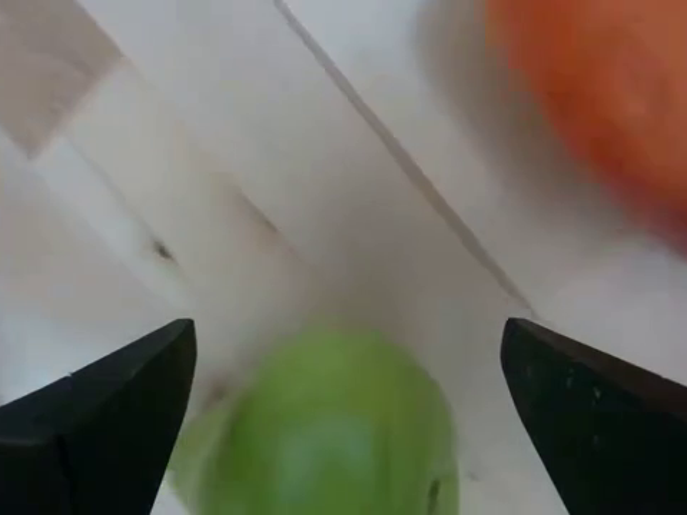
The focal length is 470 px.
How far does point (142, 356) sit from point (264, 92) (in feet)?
0.273

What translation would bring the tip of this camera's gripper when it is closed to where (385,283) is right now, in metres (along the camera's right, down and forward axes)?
(0.011, -0.011, 0.032)

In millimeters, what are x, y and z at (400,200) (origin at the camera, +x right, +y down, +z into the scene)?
(16, -16, 136)

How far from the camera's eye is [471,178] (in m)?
0.133

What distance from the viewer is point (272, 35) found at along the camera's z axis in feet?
0.415

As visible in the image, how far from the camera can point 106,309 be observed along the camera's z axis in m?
0.148

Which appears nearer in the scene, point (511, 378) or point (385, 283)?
point (511, 378)

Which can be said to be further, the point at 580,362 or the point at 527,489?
the point at 527,489

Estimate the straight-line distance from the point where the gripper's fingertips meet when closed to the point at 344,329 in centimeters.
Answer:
3.6

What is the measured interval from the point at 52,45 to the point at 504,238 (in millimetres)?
144

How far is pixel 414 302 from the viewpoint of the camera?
14.2 cm

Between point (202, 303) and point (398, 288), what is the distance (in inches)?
2.44

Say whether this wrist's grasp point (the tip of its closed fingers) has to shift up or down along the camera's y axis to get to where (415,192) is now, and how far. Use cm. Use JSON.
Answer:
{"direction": "up", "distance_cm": 3.8}

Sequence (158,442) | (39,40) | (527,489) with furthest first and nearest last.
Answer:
(527,489), (39,40), (158,442)

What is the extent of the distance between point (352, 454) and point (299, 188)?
0.073 meters

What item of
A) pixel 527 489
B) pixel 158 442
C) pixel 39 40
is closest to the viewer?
pixel 158 442

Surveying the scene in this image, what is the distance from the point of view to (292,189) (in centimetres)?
13.6

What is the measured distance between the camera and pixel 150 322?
14.8 cm

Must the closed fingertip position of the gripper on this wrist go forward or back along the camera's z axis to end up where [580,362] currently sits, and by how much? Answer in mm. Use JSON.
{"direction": "back", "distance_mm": 25}

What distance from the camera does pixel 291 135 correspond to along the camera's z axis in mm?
132

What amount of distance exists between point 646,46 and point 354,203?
0.248ft

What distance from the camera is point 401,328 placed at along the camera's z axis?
14.5cm

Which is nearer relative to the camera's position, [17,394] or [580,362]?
[580,362]

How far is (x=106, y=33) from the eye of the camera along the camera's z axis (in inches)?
5.04

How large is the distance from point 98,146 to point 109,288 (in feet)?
0.149

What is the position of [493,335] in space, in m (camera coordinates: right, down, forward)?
(0.045, 0.024, 0.144)

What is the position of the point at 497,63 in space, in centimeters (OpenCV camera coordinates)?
(4.0, -5.1, 12.6)
